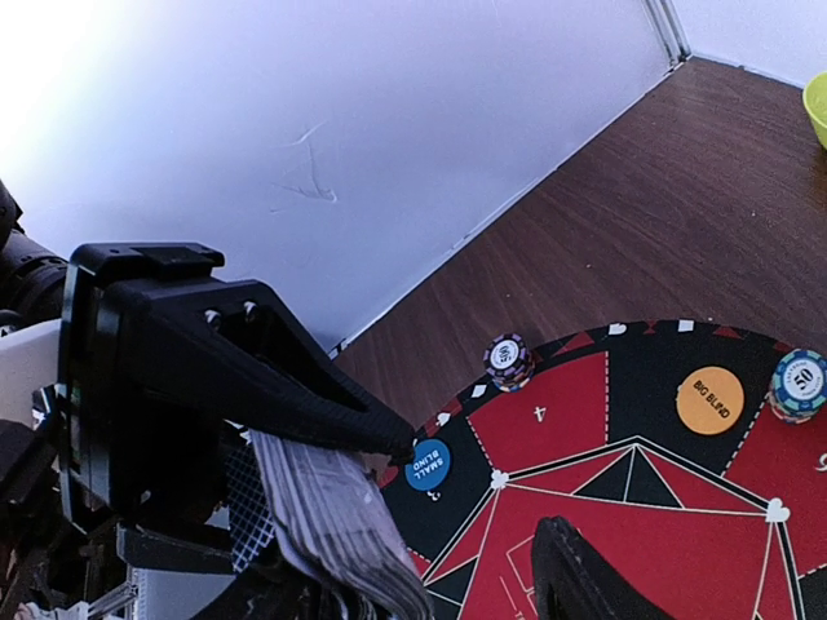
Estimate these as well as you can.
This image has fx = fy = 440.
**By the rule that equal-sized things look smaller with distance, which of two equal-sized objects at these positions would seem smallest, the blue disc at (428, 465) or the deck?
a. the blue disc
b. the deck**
a. the blue disc

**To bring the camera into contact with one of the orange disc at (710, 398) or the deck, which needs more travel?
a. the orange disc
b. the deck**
a. the orange disc

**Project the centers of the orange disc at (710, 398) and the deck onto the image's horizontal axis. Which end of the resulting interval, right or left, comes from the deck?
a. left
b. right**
a. left

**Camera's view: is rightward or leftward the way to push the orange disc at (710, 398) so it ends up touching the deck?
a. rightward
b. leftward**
b. leftward

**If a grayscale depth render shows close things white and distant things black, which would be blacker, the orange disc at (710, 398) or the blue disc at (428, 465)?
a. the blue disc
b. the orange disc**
a. the blue disc

